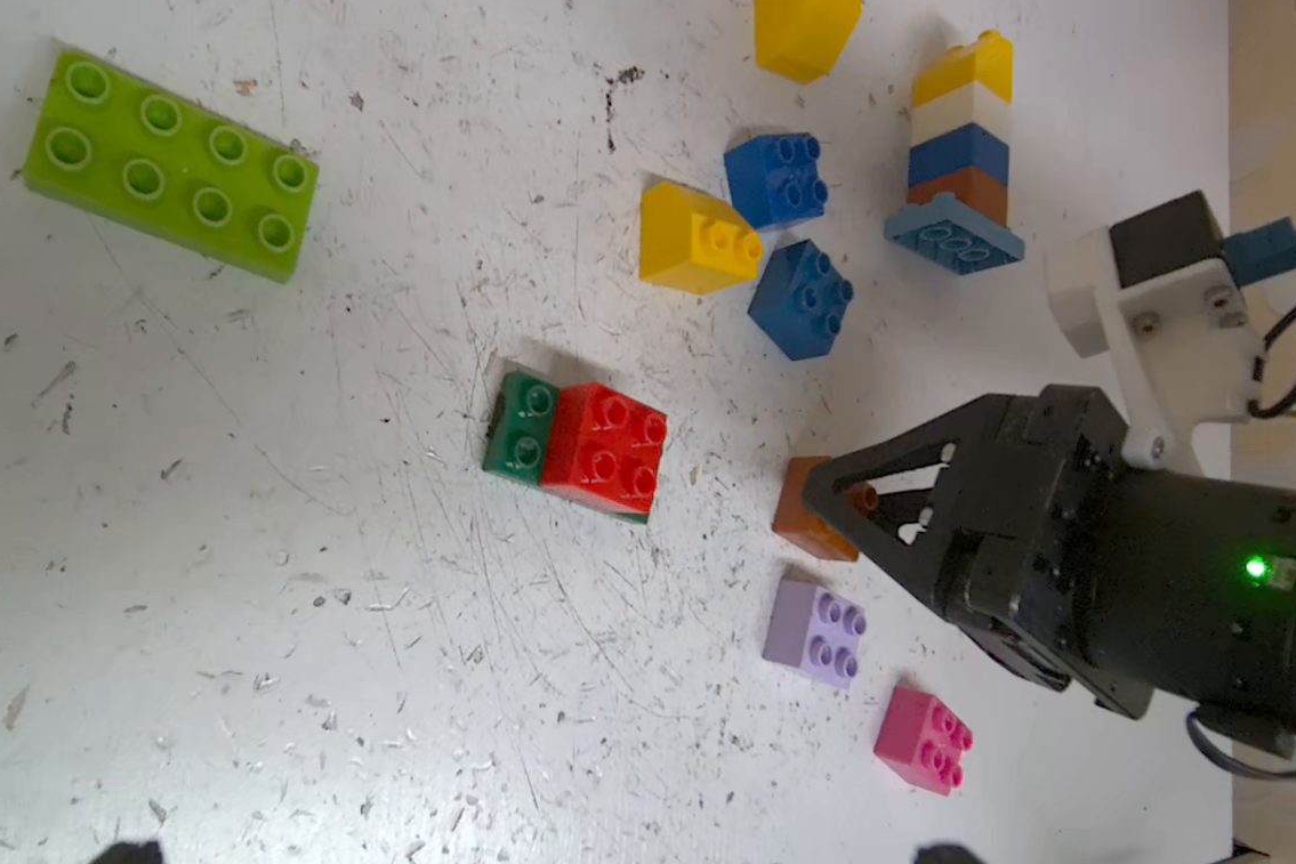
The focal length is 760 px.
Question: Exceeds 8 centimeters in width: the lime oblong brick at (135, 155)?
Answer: No.

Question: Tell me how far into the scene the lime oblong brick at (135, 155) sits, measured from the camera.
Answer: Somewhere near 186 millimeters.

